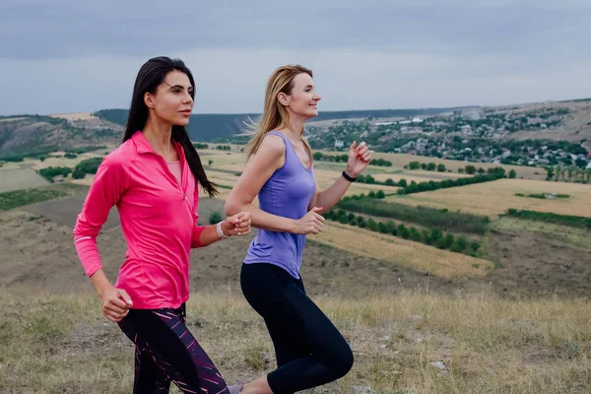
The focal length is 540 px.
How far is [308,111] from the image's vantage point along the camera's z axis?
302 centimetres

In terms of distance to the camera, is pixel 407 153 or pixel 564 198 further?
pixel 407 153

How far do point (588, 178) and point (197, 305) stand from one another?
5213cm

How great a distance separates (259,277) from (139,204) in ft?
2.35

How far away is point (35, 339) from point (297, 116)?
4.17 m

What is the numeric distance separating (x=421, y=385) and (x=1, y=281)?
30650mm

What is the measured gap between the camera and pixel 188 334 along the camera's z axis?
2.46m

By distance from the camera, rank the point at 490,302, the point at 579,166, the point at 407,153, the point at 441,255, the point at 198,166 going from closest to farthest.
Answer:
the point at 198,166
the point at 490,302
the point at 441,255
the point at 579,166
the point at 407,153

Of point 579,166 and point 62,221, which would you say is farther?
point 579,166

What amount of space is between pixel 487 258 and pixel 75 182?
40.3 meters

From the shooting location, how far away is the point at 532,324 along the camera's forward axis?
5871 mm

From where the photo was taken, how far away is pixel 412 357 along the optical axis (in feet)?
15.7

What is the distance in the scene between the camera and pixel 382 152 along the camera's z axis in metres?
72.6

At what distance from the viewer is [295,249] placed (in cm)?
284

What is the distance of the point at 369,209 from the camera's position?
41594mm

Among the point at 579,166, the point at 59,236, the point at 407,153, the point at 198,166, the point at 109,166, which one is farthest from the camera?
the point at 407,153

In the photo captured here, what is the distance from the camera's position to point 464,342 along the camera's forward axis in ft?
16.9

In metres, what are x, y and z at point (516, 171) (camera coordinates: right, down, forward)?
(22.13, -2.51, 54.47)

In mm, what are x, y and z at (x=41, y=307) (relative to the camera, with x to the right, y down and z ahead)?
(-3292, 1438, 7062)

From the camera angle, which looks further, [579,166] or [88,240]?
[579,166]

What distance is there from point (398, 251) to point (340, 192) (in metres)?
29.5

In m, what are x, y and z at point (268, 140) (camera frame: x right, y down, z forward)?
(-0.14, -0.29, 2.82)

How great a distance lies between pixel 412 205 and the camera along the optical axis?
42438 millimetres
